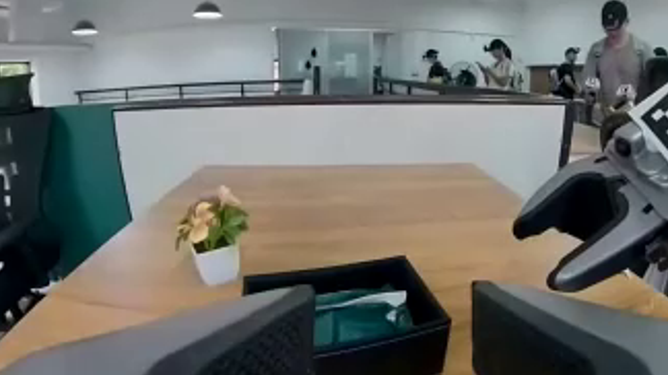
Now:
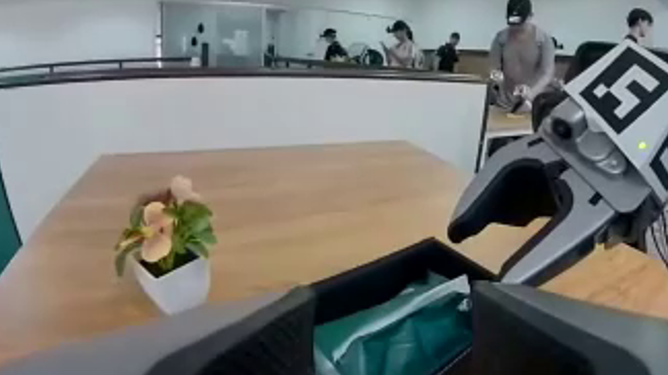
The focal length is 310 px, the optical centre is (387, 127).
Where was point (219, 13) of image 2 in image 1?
[331, 38]
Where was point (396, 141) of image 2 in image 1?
[464, 164]
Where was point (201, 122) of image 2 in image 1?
[284, 142]
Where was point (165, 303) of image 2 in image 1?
[206, 276]
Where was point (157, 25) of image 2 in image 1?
[275, 50]
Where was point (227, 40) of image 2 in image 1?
[339, 62]
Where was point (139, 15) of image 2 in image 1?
[257, 42]
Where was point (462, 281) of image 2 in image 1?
[399, 296]
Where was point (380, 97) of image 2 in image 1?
[448, 122]
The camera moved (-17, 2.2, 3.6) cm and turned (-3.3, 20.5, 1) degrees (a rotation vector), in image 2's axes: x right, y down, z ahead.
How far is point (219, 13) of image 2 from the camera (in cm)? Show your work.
In image 1: (331, 38)
Lens distortion: too large to triangulate
Depth by eye ≈ 502.5 cm
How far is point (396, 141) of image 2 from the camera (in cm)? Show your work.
In image 1: (464, 164)
Lens distortion: small
Without the rotation = (464, 164) rotated by (3.3, -20.5, -1) degrees = (352, 145)
Parallax in x = 352 - 396 = -44 px
Pixels from centre = 352 - 387 = -35 px
Depth = (focal length * move right - pixels from centre * move ahead) / parallax = (310 * (-17) - (-35) * 3.6) / (-44) = (-5270 - (-126)) / (-44) = -5144 / (-44) = 116.9 cm
